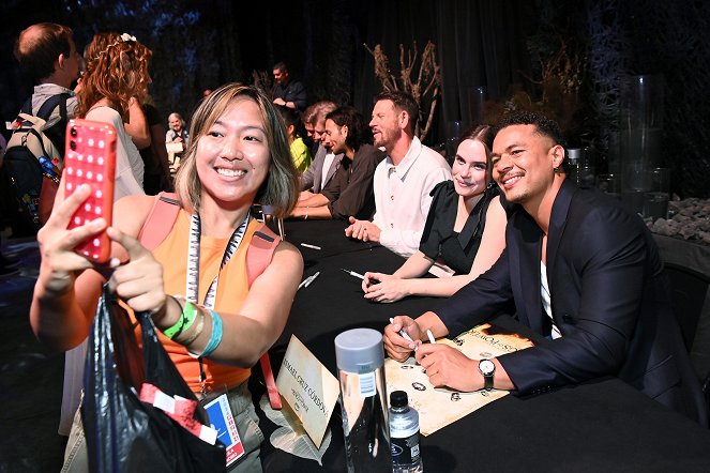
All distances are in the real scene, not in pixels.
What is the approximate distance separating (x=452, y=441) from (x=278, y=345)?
68 centimetres

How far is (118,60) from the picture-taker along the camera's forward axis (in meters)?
2.14

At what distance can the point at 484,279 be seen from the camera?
167 centimetres

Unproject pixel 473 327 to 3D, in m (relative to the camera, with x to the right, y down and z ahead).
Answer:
(0.32, 0.25, 1.54)

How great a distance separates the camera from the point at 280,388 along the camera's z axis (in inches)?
46.8

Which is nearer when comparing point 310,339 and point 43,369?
point 310,339

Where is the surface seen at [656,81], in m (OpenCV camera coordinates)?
(1.72, -0.88, 3.22)

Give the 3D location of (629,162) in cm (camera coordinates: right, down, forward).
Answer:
(165, -45, 339)

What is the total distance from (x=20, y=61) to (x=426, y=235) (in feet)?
5.94

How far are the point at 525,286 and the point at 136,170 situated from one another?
145 centimetres

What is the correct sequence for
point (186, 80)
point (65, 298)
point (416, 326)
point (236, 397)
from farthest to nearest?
point (186, 80), point (416, 326), point (236, 397), point (65, 298)

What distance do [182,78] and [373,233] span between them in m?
8.84

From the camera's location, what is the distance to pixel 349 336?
840 millimetres

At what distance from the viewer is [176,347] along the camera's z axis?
3.59 feet

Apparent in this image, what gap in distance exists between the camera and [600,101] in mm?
4340

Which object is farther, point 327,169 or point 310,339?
point 327,169

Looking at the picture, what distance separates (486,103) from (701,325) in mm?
2840

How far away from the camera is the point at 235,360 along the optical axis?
94cm

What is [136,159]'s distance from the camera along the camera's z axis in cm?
211

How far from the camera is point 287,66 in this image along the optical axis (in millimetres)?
9445

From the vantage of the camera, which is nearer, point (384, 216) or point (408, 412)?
point (408, 412)

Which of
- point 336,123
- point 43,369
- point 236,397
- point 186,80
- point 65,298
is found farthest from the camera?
point 186,80

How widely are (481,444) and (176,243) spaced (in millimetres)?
709
